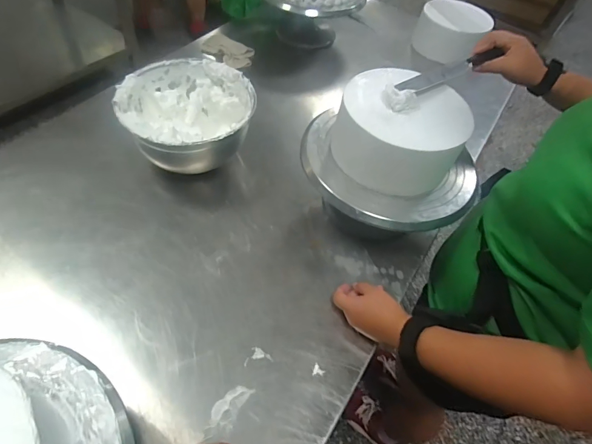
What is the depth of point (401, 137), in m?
0.540
